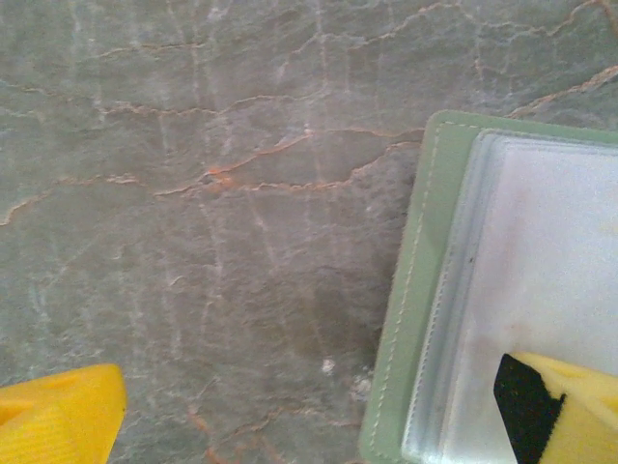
Prompt: How far left or right should I steer the arm to line up with the sage-green card holder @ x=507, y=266 (mm)?
Response: right: 49mm

Prompt: In the robot's wrist image, does the tool tip move up or down to aim at the sage-green card holder?
Response: up

Prompt: Estimate how far from the lens the sage-green card holder is. (in mm)
Response: 93mm

